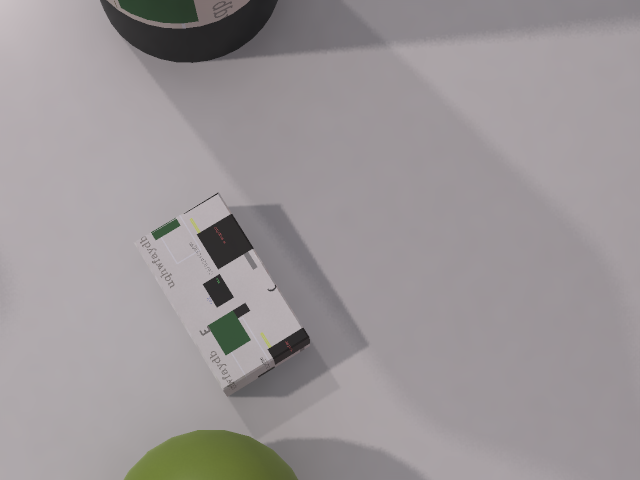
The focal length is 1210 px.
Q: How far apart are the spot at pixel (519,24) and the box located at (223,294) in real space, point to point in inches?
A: roughly 7.6 inches
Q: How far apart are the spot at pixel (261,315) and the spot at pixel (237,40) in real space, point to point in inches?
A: roughly 5.3 inches
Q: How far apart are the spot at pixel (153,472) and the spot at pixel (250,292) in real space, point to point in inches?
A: roughly 3.7 inches
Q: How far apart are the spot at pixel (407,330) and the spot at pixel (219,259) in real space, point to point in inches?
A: roughly 3.5 inches
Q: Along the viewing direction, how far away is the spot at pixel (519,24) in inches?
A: I'd estimate 22.5 inches.
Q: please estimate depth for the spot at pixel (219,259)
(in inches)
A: About 20.5 inches.
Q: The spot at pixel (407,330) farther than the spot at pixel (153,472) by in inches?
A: Looks like 3.1 inches.
